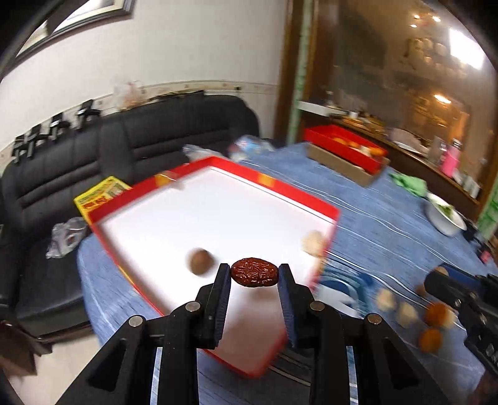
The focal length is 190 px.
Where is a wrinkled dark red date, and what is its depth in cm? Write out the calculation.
Location: (254, 271)
Edges: (254, 257), (254, 287)
Size in the image = 287 - 257 = 30 px
Real size: about 1.9 cm
Distance = focal length * real size / size in the image = 190 * 1.9 / 30 = 12.0 cm
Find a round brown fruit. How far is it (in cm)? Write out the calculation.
Location: (201, 262)
Edges: (190, 271), (209, 252)
Size in the image = sqrt((209 - 190)^2 + (271 - 252)^2) = 27 px
Real size: about 2.6 cm
Distance = focal length * real size / size in the image = 190 * 2.6 / 27 = 18.3 cm
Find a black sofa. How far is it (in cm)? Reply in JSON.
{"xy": [93, 161], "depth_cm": 71.5}
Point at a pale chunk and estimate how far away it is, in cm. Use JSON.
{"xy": [313, 243], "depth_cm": 22.5}
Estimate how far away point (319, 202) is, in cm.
29.1
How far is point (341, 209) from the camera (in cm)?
32.9
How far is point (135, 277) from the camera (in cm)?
16.8
